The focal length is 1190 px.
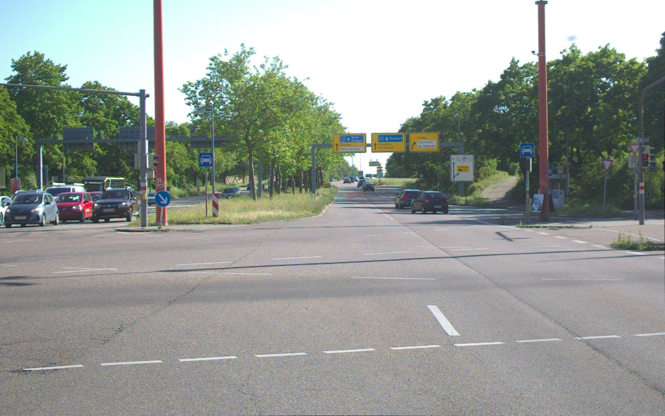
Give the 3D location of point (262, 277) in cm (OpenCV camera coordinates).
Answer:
(-116, 125, 2037)

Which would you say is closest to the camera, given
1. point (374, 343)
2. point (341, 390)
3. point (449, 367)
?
point (341, 390)

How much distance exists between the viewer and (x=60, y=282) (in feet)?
63.1

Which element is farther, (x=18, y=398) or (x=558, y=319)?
(x=558, y=319)

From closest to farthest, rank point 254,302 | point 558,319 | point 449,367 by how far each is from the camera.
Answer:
point 449,367 → point 558,319 → point 254,302

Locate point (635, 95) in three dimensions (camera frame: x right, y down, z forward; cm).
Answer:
(1842, -648, 7161)

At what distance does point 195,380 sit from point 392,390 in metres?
1.73

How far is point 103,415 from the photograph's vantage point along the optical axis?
8.27 meters

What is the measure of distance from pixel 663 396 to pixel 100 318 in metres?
7.14

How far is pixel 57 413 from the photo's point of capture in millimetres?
8341

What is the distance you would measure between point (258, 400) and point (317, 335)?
12.0 ft

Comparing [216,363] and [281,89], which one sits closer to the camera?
[216,363]

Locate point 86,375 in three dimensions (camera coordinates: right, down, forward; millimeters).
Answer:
(-2073, 1442, 10068)

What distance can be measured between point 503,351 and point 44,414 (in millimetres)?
4845

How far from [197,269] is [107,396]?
42.9 ft

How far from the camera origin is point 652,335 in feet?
41.8

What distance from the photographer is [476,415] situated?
819 cm

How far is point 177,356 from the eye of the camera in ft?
36.3

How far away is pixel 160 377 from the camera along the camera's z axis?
9885mm

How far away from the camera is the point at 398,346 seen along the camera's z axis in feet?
39.1

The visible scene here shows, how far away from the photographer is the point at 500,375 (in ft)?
32.8

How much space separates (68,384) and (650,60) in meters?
67.3

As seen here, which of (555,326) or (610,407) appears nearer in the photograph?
(610,407)
